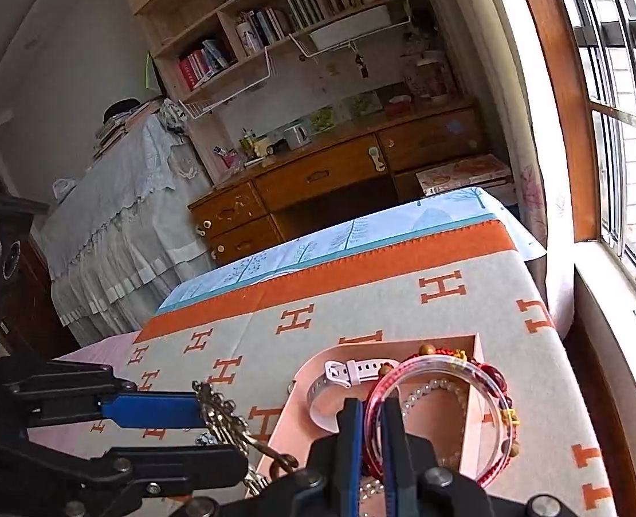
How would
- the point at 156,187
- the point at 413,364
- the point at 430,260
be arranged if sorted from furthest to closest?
the point at 156,187
the point at 430,260
the point at 413,364

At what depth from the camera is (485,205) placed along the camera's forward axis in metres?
0.460

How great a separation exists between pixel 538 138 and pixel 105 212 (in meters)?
1.884

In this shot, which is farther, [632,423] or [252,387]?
[632,423]

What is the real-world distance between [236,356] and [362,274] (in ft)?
0.607

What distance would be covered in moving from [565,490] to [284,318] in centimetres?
35.6

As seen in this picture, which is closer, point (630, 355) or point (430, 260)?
point (430, 260)

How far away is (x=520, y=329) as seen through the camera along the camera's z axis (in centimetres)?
24.7

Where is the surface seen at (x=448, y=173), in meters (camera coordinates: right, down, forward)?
(0.356, -0.249, 0.918)

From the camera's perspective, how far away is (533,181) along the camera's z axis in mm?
628

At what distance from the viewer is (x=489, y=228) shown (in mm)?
397

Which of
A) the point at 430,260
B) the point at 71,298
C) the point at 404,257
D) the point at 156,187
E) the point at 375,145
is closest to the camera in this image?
the point at 430,260

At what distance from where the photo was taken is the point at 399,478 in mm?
69

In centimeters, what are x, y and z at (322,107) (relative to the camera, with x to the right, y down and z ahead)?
(0.0, -74.9, 162.4)

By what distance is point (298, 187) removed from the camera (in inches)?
50.73

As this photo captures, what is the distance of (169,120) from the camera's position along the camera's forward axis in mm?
1460

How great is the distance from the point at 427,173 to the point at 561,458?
3.051 ft

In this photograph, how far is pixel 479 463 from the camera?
143mm

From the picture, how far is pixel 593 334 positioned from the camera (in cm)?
65.2

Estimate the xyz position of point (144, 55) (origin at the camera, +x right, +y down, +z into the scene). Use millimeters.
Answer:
(-1017, -1185, 1583)

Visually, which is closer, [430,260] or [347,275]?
[430,260]

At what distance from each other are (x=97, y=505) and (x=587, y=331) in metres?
1.008

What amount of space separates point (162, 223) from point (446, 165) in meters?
1.185
